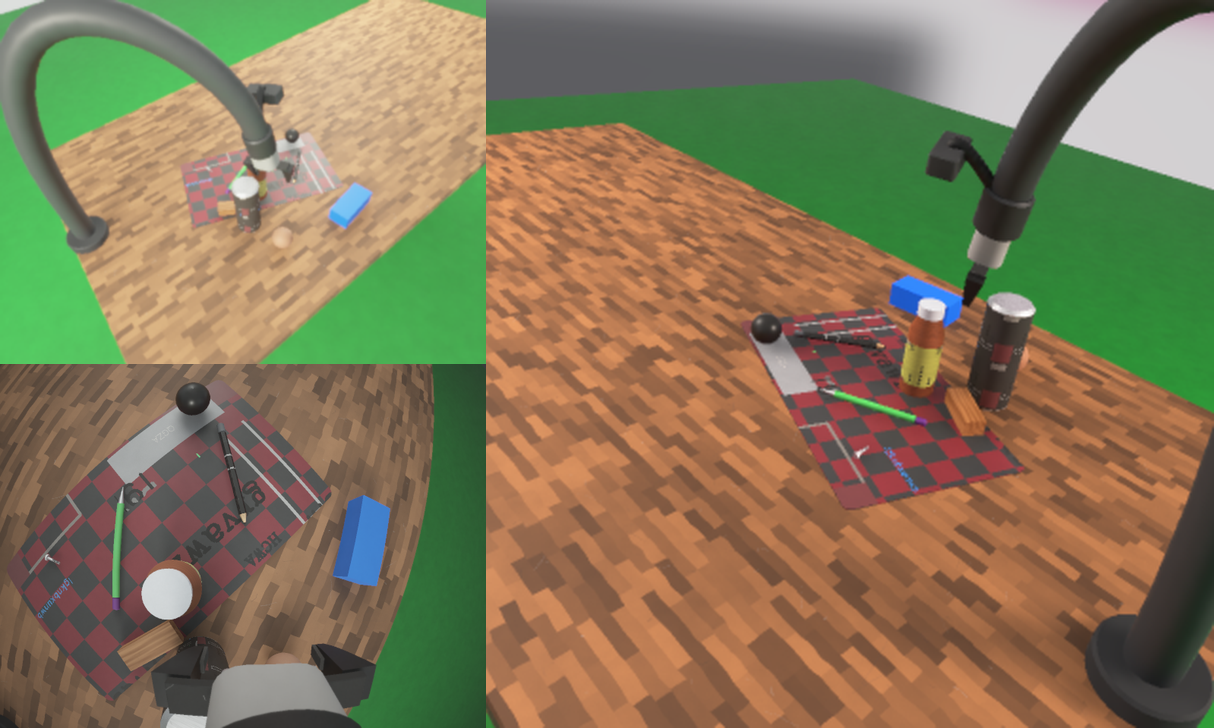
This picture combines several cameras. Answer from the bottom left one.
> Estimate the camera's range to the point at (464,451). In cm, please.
~138.7 centimetres
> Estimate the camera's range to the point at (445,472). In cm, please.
~129.7 centimetres
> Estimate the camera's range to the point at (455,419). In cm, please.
~141.2 centimetres
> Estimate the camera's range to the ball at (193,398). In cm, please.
~23.1 centimetres
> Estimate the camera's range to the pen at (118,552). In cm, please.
~23.5 centimetres
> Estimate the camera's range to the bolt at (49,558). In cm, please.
~22.2 centimetres
